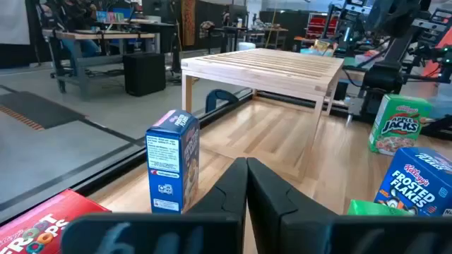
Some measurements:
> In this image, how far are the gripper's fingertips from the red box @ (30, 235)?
117 millimeters
